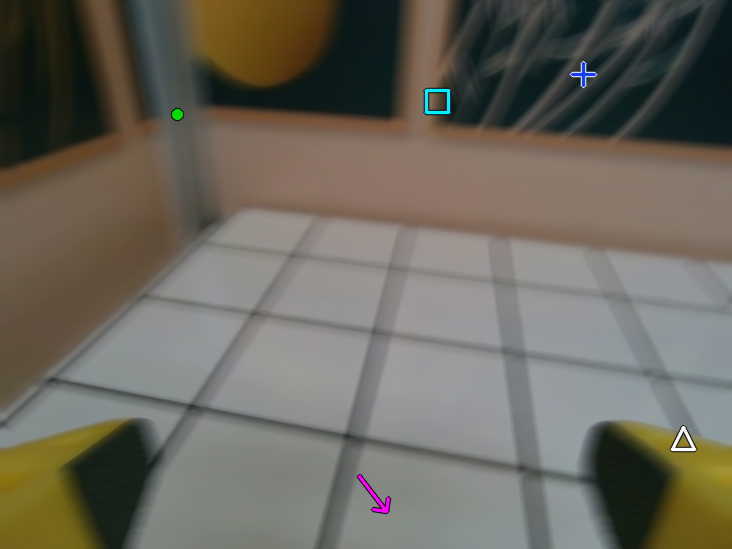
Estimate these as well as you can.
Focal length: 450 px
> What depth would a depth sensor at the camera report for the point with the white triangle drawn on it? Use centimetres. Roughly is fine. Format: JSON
{"estimate_cm": 8}
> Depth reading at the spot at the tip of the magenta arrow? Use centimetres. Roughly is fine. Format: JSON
{"estimate_cm": 23}
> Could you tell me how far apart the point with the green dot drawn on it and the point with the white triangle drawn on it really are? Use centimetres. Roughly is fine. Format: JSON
{"estimate_cm": 50}
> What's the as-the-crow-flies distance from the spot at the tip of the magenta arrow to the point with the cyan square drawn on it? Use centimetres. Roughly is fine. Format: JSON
{"estimate_cm": 38}
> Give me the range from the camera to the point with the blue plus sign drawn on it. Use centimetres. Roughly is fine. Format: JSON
{"estimate_cm": 42}
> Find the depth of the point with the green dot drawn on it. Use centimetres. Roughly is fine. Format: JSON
{"estimate_cm": 47}
